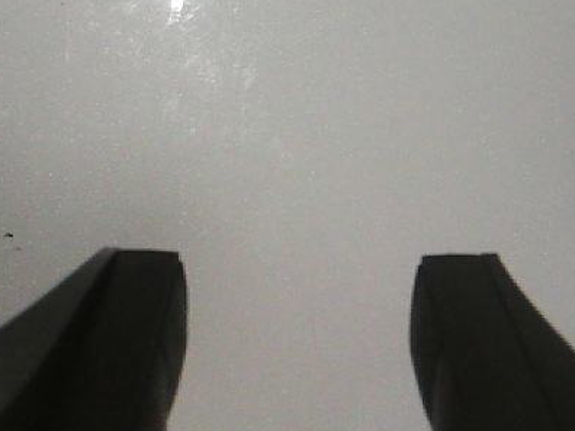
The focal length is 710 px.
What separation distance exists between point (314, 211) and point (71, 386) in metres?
0.20

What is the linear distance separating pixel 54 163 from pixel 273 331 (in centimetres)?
10.8

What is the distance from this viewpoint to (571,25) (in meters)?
0.29

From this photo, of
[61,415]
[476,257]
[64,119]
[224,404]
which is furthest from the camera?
[64,119]

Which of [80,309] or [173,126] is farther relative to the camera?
[173,126]

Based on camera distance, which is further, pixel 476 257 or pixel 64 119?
pixel 64 119

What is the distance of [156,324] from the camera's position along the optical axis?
0.320ft

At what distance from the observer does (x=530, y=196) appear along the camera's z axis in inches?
11.01

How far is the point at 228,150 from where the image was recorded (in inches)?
11.17

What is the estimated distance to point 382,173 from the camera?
28.2 centimetres

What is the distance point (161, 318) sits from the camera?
99 millimetres

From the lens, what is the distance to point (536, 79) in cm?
28.9

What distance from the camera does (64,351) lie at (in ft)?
0.29

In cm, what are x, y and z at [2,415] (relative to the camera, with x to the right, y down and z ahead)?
(-2.8, 2.0, 7.4)

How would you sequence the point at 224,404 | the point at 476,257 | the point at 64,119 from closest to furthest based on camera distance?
the point at 476,257, the point at 224,404, the point at 64,119

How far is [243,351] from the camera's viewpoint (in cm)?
26.9

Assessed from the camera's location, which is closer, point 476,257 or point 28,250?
point 476,257

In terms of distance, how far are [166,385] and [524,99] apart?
0.23 m

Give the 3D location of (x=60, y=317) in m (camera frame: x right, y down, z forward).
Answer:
(-0.029, 0.013, 0.093)

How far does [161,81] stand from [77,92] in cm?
3.4

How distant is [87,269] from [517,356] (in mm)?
61

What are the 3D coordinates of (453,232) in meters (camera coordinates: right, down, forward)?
(0.065, 0.007, 0.277)
